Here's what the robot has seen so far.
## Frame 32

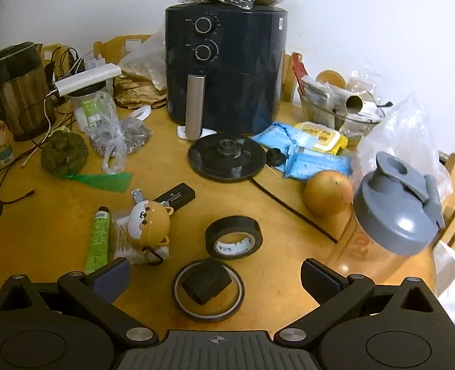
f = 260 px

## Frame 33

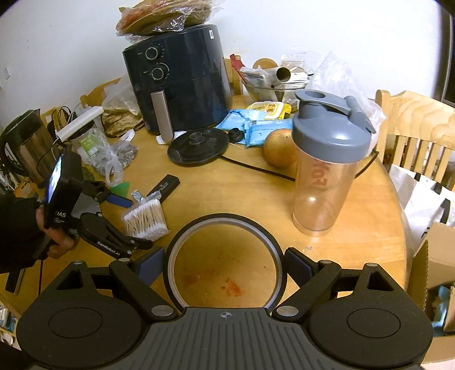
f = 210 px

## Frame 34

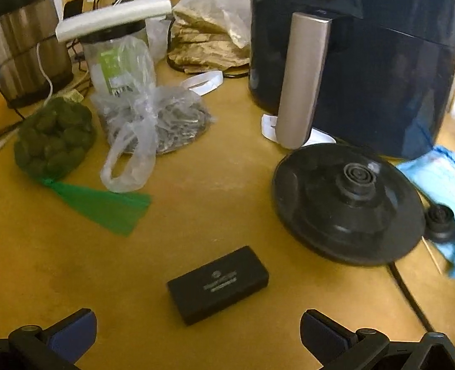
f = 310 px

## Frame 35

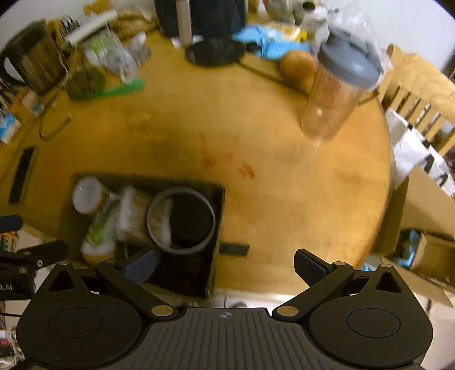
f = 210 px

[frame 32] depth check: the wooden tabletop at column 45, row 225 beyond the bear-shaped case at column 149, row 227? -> yep
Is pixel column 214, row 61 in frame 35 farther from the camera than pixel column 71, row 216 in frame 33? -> yep
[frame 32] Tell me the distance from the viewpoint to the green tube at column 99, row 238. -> about 33.2 centimeters
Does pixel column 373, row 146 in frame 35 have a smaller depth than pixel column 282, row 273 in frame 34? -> nope
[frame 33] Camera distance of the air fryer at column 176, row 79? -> about 43.8 centimeters
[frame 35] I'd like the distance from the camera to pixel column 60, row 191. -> about 34.0 centimeters
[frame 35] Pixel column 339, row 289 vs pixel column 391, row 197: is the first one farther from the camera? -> nope
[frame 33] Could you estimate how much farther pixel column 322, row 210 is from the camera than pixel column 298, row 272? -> about 14.4 centimeters
